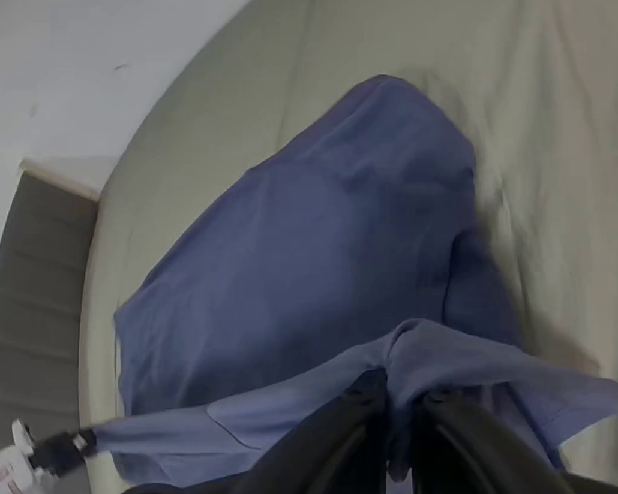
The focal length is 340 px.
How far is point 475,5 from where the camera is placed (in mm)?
242

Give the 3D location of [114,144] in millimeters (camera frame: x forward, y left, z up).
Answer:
(1094, 719, 347)

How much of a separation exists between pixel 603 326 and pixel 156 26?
1074 millimetres

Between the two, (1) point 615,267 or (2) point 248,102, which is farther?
(2) point 248,102

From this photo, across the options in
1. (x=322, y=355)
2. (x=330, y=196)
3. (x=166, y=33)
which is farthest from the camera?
(x=166, y=33)

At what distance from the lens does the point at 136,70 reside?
0.868 metres

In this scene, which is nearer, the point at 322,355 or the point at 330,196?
the point at 322,355

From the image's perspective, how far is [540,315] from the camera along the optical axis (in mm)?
154

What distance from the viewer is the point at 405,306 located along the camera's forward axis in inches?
8.12

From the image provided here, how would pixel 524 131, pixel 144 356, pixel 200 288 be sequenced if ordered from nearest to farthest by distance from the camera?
pixel 524 131 < pixel 200 288 < pixel 144 356

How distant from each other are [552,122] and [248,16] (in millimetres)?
721

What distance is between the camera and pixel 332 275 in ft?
0.835

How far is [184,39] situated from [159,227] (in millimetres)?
600

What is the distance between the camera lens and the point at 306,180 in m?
0.293

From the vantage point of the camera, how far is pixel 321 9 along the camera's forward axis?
428mm

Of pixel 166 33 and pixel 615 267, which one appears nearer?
pixel 615 267

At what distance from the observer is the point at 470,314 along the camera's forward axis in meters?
0.172

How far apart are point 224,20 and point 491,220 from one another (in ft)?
2.966

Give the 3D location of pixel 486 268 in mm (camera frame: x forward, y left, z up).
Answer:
(176, -101, -13)

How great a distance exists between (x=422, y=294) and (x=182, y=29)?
95.5 cm

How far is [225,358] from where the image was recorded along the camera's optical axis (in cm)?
31.9

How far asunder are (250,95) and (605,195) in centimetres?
45.7

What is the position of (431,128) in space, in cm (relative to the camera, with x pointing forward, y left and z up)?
(22.3, -8.5, 8.6)
